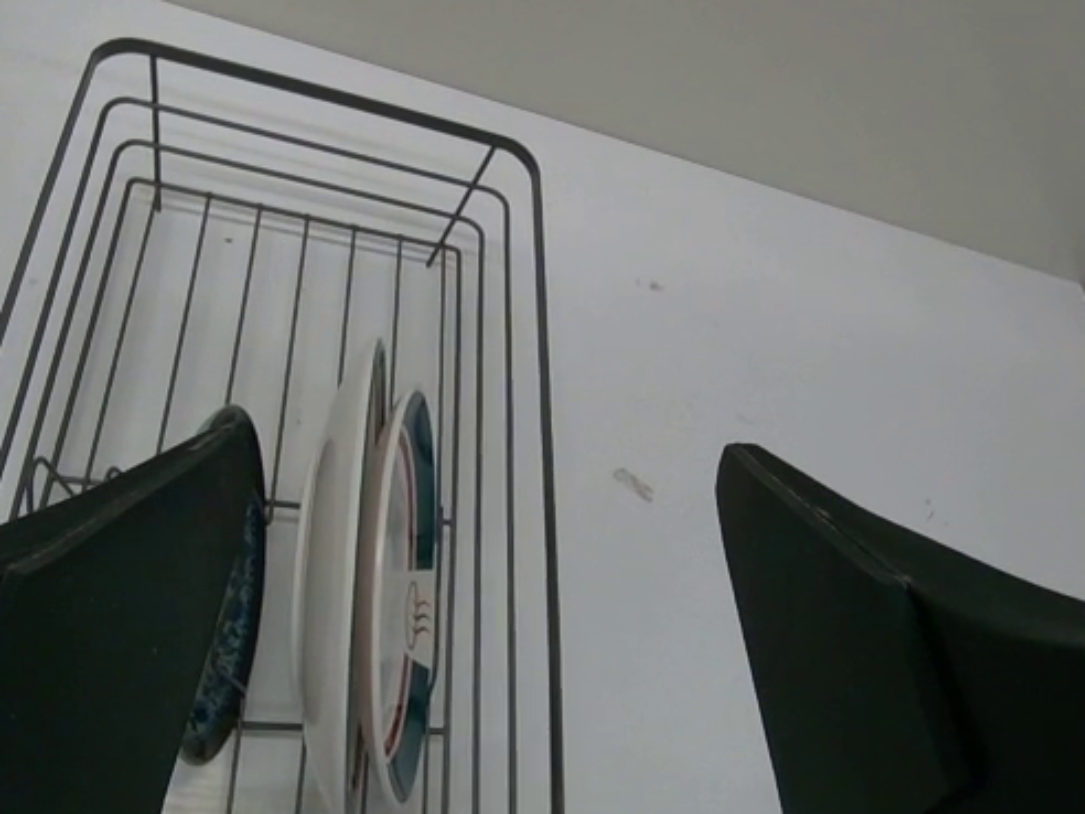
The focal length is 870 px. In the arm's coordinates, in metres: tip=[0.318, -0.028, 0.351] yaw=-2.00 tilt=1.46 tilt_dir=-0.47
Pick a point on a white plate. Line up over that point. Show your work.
White plate: pixel (329, 515)
Where the gripper would land: (240, 735)
Gap right in the picture ~ 0.002 m
Gap up in the picture ~ 0.050 m
Picture right, in the arm's axes = (cos(yaw), sin(yaw)) = (cos(-2.00), sin(-2.00)) = (-0.416, -0.909)
Picture up, in the arm's axes = (-sin(yaw), cos(yaw)) = (0.909, -0.416)
Move = gap right * picture right + gap up * picture up = 0.002 * (-0.416, -0.909) + 0.050 * (0.909, -0.416) = (0.045, -0.023) m
Goal = tip + move = (0.318, -0.028) + (0.045, -0.023) = (0.363, -0.051) m
Distance to move = sqrt(0.045**2 + (-0.023)**2) = 0.051 m
Lined up before the move (within 0.02 m)? 0.051 >= 0.02, so no
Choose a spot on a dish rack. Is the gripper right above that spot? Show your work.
Dish rack: pixel (241, 221)
Where the gripper would land: (240, 735)
Gap right in the picture ~ -0.051 m
Gap up in the picture ~ 0.303 m
Picture right, in the arm's axes = (cos(yaw), sin(yaw)) = (cos(-2.00), sin(-2.00)) = (-0.416, -0.909)
Picture up, in the arm's axes = (-sin(yaw), cos(yaw)) = (0.909, -0.416)
Move = gap right * picture right + gap up * picture up = -0.051 * (-0.416, -0.909) + 0.303 * (0.909, -0.416) = (0.297, -0.080) m
Goal = tip + move = (0.318, -0.028) + (0.297, -0.080) = (0.615, -0.108) m
Distance to move = sqrt(0.297**2 + (-0.080)**2) = 0.308 m
Lined up (within 0.02 m)? 0.308 >= 0.02, so no
